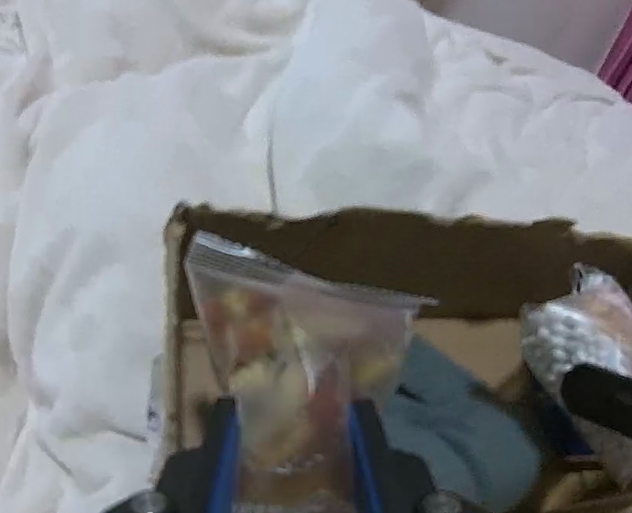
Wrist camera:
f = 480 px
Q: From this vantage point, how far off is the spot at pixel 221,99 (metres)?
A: 0.397 m.
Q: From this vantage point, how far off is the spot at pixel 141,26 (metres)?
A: 0.419 m.
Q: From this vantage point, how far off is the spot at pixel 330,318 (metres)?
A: 0.131 m.
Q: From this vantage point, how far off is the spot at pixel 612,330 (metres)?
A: 0.163 m.
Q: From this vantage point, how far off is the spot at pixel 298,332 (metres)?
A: 0.127 m.
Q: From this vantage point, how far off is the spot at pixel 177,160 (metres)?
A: 0.295 m.
